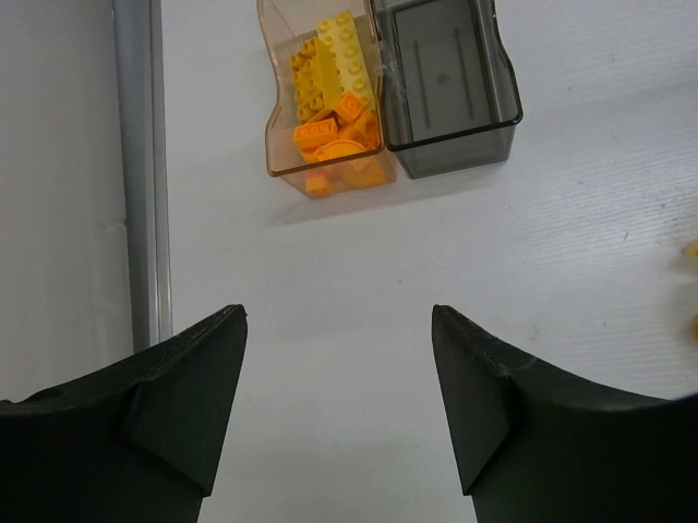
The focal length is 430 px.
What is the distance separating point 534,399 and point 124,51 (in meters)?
0.640

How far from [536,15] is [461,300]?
0.714 feet

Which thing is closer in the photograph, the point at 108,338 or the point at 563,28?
the point at 563,28

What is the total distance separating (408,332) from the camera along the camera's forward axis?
0.995 feet

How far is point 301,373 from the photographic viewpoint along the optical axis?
321 millimetres

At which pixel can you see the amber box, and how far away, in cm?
[269, 121], 29.2 cm

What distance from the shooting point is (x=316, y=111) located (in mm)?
326

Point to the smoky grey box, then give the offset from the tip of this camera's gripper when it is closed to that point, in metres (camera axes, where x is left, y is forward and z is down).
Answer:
(447, 76), offset (-0.079, 0.174, -0.162)

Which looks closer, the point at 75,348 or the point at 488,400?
the point at 488,400

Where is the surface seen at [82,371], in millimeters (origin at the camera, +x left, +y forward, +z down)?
(239, 374, 92)

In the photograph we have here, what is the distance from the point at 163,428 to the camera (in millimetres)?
87

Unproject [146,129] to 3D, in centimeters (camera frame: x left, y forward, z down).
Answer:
(23.1, 47.6, -15.6)

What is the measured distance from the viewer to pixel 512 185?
29.8 centimetres

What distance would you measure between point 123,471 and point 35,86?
1.472 feet

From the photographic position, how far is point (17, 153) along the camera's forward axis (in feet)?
1.166

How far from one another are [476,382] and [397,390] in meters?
0.211

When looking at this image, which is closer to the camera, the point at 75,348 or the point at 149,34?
the point at 75,348

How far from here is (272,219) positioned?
1.144 feet

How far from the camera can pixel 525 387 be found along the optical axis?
76mm
